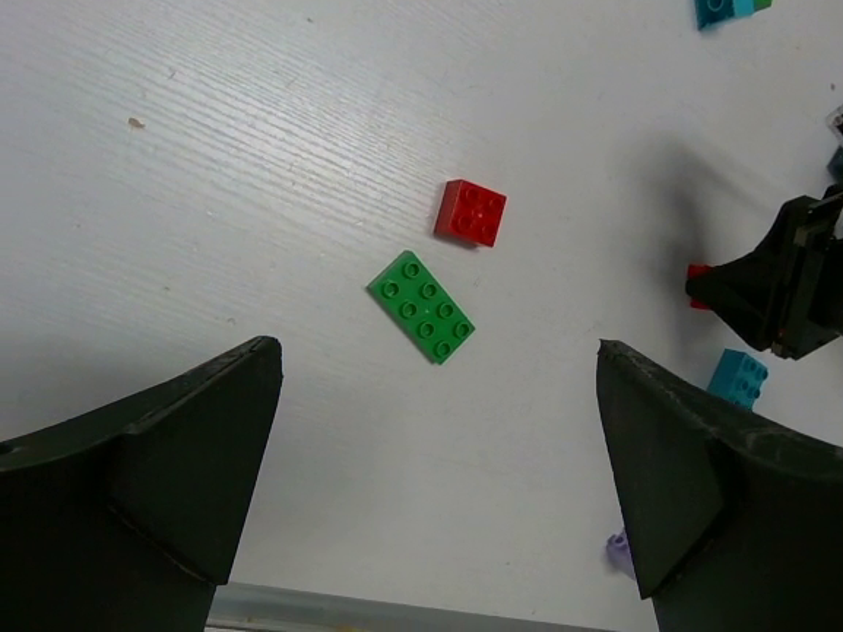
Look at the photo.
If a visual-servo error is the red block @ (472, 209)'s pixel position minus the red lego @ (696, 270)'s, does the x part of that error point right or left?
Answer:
left
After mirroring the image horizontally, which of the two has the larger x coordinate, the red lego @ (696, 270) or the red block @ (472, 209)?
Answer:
the red block
